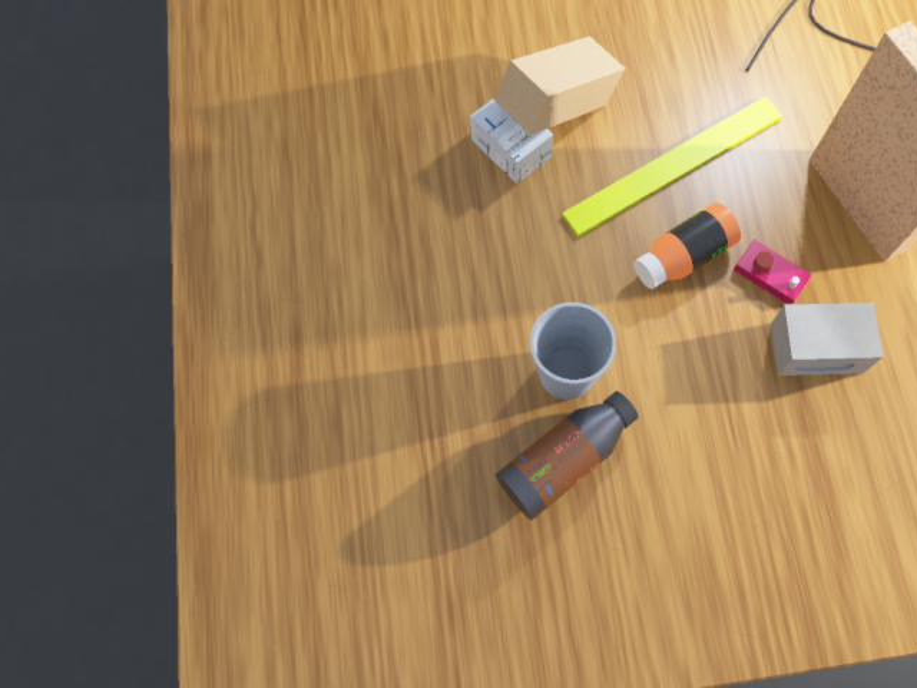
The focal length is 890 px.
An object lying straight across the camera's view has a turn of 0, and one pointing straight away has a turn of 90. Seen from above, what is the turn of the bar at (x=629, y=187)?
31°
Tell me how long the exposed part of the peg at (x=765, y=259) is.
11 millimetres
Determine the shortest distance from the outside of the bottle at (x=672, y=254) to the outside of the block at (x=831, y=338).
75 millimetres
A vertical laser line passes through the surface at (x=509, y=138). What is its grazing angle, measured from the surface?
90°
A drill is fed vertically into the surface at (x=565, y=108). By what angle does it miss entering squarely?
90°
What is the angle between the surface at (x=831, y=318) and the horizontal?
0°
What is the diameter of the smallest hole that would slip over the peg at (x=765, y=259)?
16 millimetres
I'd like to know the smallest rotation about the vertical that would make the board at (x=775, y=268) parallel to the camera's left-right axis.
37°
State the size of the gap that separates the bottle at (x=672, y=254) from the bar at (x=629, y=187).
49 millimetres
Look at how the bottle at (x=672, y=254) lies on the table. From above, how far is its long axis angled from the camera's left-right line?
33°
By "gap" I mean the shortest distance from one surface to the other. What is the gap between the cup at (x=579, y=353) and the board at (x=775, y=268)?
159 millimetres
